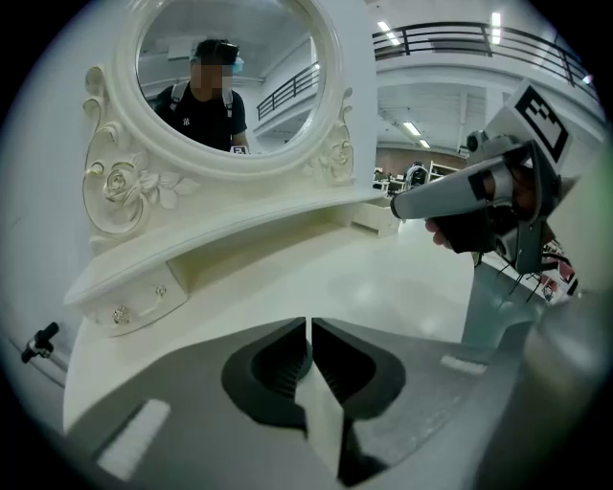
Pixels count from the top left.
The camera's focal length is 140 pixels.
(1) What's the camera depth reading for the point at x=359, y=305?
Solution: About 6.8 in
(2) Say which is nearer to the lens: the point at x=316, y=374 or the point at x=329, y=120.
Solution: The point at x=316, y=374
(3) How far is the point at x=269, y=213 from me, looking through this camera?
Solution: About 8.4 in
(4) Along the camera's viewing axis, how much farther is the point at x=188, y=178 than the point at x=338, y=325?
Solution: About 4.1 in
